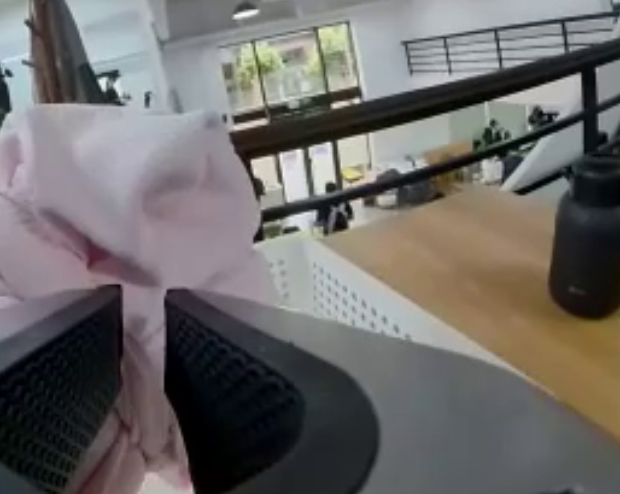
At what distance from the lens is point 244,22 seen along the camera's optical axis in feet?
19.47

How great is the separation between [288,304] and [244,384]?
0.41 meters

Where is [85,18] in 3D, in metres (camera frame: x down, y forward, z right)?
(-3.247, 3.847, -3.085)

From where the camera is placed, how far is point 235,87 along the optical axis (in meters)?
6.30

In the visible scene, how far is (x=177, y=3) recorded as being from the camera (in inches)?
209.39

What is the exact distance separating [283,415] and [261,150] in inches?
35.47

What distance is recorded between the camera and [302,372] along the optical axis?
0.283ft

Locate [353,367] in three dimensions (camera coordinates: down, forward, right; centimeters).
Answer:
(2.6, 8.9, 1.0)

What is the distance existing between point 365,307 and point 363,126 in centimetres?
71.2

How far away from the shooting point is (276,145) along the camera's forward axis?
94.6 centimetres

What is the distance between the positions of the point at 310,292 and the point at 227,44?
22.183 ft

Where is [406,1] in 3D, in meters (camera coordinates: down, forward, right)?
(-4.717, 6.832, 2.389)

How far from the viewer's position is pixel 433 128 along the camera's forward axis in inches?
308.59

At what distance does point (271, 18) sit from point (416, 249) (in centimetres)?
674.6

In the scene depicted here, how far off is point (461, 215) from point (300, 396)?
971 mm

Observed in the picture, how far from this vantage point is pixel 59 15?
0.77m

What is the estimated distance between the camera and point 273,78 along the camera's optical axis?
645.2 centimetres

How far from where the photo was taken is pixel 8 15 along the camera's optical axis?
9.719ft
